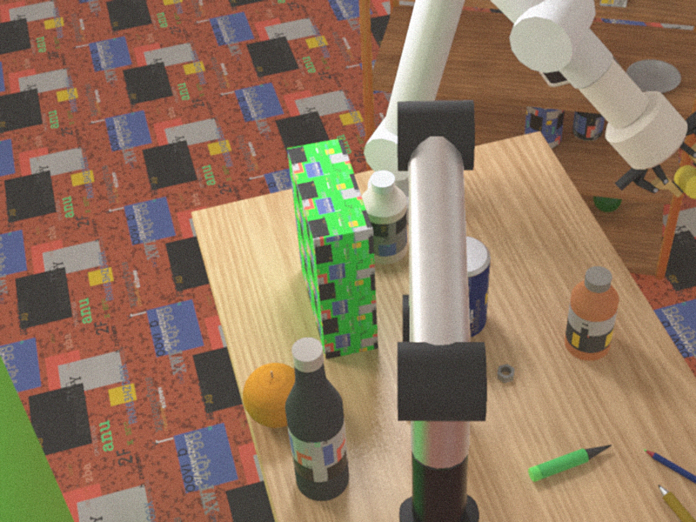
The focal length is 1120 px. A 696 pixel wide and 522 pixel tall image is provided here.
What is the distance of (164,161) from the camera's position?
9.408 feet

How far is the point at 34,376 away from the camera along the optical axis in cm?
241.3

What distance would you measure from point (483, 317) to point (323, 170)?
26.9cm

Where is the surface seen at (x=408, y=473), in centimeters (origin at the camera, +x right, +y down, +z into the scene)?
(6.8, 23.8, 125.5)

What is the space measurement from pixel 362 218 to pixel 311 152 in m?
0.127

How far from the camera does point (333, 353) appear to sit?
1.365m

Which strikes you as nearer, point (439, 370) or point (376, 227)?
point (439, 370)

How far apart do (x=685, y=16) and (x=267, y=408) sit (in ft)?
3.956

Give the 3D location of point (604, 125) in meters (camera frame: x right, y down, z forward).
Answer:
(0.575, -0.303, 2.516)

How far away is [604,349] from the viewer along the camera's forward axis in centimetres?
134.1

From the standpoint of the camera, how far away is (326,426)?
1137 millimetres

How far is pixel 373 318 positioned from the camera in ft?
4.378

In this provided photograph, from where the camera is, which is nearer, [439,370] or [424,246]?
[439,370]

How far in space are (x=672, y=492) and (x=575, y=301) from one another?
0.238m

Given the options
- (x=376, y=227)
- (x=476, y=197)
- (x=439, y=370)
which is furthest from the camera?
(x=476, y=197)

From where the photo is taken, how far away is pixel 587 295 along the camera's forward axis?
1.286 metres

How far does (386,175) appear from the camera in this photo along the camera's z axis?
4.612 feet

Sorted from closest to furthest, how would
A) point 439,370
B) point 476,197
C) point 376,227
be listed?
point 439,370
point 376,227
point 476,197

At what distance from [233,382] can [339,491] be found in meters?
1.163

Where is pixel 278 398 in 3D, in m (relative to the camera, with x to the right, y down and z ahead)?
(-0.078, 0.154, 1.259)

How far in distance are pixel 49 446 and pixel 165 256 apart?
1.821 ft

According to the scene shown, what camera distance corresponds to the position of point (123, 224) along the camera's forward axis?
2.717 meters
